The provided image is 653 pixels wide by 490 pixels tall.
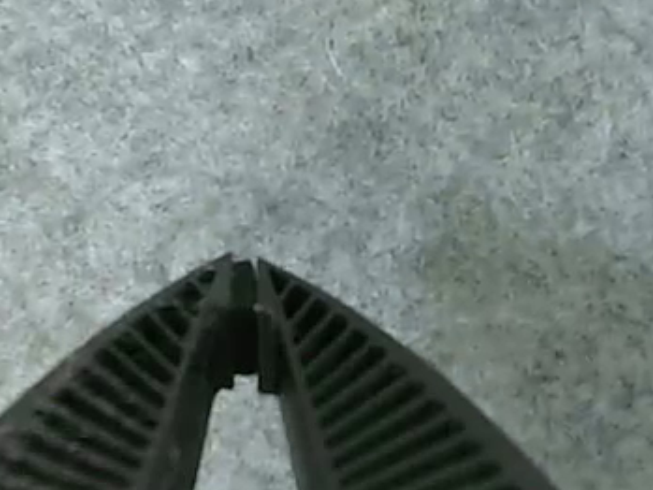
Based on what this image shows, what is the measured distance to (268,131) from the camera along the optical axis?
160 millimetres

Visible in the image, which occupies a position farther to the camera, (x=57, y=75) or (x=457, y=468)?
(x=57, y=75)

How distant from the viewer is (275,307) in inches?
4.72

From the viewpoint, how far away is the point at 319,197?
15.8 cm

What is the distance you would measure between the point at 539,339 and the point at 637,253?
0.023m

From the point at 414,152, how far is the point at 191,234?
1.75 inches

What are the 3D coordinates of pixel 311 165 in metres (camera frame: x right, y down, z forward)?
(-0.003, -0.015, 0.159)

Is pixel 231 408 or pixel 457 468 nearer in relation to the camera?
pixel 457 468

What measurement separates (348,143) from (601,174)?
0.046 m

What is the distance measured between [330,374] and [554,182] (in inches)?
2.72

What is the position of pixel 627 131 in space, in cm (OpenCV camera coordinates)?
(5.5, -2.1, 15.7)

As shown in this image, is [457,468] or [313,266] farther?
[313,266]

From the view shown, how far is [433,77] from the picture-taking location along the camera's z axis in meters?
0.159

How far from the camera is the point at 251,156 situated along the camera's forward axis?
159 mm

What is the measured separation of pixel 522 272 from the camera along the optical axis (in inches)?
6.17

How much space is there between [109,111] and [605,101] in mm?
94

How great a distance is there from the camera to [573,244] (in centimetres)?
15.6

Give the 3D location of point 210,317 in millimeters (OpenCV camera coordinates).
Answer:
(-16, 10, 117)

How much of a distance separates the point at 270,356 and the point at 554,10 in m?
0.087

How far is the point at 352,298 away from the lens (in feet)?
0.519

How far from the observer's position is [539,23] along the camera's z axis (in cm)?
15.8
